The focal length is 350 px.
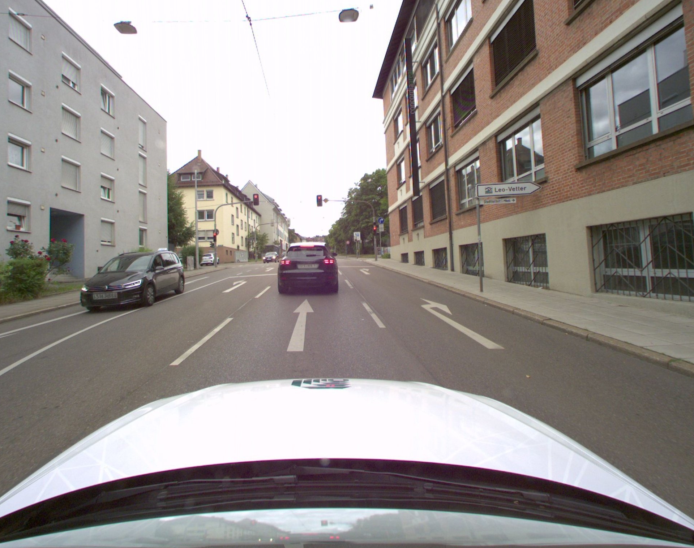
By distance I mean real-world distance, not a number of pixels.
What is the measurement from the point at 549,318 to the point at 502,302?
178cm

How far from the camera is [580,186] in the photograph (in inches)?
358

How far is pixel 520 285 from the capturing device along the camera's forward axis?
1155cm

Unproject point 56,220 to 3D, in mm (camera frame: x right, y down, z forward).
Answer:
(-16132, -2875, 17832)

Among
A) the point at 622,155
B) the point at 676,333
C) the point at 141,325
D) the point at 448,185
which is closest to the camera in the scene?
the point at 676,333

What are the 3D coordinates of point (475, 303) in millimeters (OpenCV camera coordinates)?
(3321, 725, 9705)

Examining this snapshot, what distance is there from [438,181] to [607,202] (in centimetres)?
1140

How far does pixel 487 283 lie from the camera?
12409 millimetres

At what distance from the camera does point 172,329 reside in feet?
21.5

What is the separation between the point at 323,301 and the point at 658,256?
23.5 feet

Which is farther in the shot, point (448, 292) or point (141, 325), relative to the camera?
point (448, 292)

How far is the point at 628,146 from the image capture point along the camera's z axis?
7.61 metres

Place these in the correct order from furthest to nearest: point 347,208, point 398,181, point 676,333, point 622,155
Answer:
1. point 347,208
2. point 398,181
3. point 622,155
4. point 676,333

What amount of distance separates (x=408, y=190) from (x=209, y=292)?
55.3ft

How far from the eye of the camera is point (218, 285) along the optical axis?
14.9m

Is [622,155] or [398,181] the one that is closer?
[622,155]

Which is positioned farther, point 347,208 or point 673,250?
point 347,208

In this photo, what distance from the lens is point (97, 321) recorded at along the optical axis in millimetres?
7962

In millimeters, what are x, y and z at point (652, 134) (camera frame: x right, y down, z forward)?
(5763, -2647, 7035)

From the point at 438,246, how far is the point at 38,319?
1718 centimetres

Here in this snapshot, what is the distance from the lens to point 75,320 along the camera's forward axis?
8163 millimetres

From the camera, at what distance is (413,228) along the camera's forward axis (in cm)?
2404

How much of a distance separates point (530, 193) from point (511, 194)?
0.47 metres
